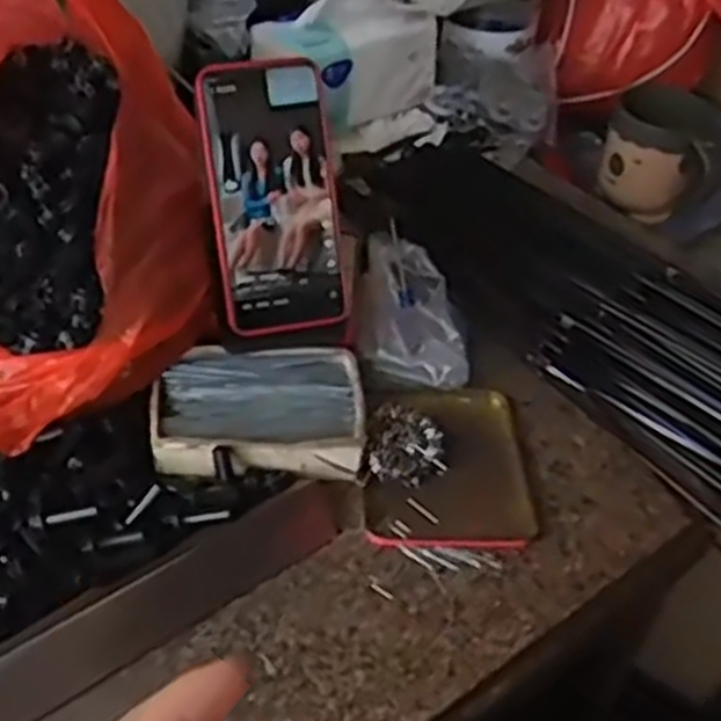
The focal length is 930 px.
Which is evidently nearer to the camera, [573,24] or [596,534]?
[596,534]

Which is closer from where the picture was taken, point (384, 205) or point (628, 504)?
point (628, 504)

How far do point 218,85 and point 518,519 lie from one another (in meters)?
0.318

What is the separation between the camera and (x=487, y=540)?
55.3cm

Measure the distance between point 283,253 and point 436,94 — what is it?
14.54 inches

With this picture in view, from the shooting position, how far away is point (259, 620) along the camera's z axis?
0.502 meters

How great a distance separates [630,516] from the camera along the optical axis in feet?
1.904

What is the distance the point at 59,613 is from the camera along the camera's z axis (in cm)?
47.1

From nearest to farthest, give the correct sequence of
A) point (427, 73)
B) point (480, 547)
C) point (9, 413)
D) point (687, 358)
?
1. point (9, 413)
2. point (480, 547)
3. point (687, 358)
4. point (427, 73)

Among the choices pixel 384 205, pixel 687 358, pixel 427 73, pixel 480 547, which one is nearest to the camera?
pixel 480 547

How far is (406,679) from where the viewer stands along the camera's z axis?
0.487 m

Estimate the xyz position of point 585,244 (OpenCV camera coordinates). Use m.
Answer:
(0.173, -0.090, 0.733)

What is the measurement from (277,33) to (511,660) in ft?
1.790

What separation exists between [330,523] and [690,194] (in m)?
0.535

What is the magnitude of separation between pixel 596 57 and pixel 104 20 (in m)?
0.583

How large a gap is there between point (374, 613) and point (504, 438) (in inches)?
6.10

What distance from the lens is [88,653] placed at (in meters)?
0.472

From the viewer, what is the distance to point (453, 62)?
2.925 feet

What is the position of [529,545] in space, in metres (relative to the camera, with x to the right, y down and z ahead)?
(0.098, 0.109, 0.558)

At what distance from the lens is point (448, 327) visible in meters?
0.643

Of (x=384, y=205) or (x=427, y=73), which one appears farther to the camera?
(x=427, y=73)

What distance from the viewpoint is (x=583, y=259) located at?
0.707 m

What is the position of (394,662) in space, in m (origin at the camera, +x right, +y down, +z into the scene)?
(0.017, 0.158, 0.494)
